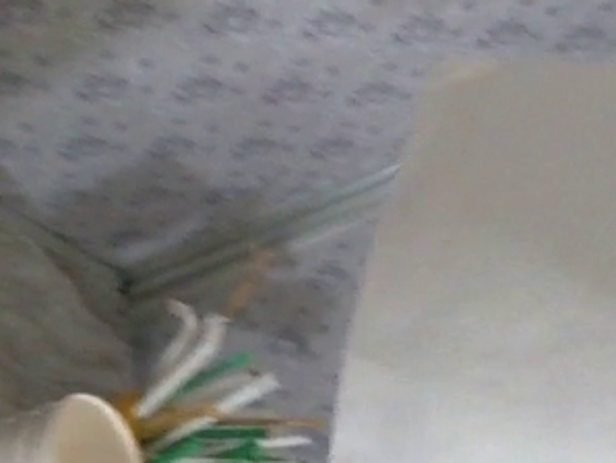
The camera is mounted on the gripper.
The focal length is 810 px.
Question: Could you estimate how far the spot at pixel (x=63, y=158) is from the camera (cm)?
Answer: 77.4 centimetres

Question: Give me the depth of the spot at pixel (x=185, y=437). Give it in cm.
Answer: 63.9 centimetres

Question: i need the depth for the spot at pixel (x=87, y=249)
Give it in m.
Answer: 0.924 metres

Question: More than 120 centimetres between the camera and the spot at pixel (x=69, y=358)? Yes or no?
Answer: No

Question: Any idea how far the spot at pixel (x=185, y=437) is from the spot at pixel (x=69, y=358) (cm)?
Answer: 20.6 centimetres

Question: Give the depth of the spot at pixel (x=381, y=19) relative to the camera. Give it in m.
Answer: 0.718 metres

